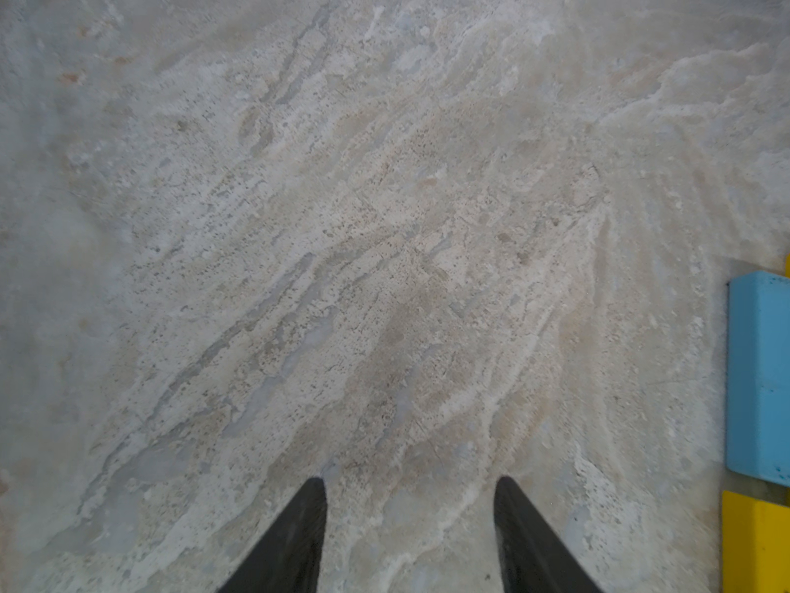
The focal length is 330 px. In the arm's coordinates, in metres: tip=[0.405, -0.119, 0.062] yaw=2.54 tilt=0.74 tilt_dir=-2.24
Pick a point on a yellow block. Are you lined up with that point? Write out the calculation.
Yellow block: pixel (774, 538)
Where the gripper would land if lowered straight down: (404, 461)
Error right in the image ≈ 0.147 m
Error up in the image ≈ -0.027 m
Image right, in the arm's axes = (cos(yaw), sin(yaw)) = (cos(2.54), sin(2.54)) = (-0.824, 0.566)
Image up, in the arm's axes = (-sin(yaw), cos(yaw)) = (-0.566, -0.824)
Move = error right × image right + error up × image up = 0.147 × (-0.824, 0.566) + (-0.027) × (-0.566, -0.824) = (-0.106, 0.105) m
Goal = tip + move = (0.405, -0.119) + (-0.106, 0.105) = (0.299, -0.014) m
Distance to move = √((-0.106)² + 0.105²) = 0.149 m
Lined up (within 0.02 m)? 0.149 ≥ 0.02, so no
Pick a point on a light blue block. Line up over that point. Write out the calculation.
Light blue block: pixel (774, 416)
Where the gripper would land if lowered straight down: (404, 461)
Error right in the image ≈ 0.158 m
Error up in the image ≈ 0.017 m
Image right, in the arm's axes = (cos(yaw), sin(yaw)) = (cos(2.54), sin(2.54)) = (-0.824, 0.566)
Image up, in the arm's axes = (-sin(yaw), cos(yaw)) = (-0.566, -0.824)
Move = error right × image right + error up × image up = 0.158 × (-0.824, 0.566) + 0.017 × (-0.566, -0.824) = (-0.140, 0.075) m
Goal = tip + move = (0.405, -0.119) + (-0.140, 0.075) = (0.265, -0.044) m
Distance to move = √((-0.140)² + 0.075²) = 0.159 m
Already lined up (within 0.02 m)? 0.159 ≥ 0.02, so no
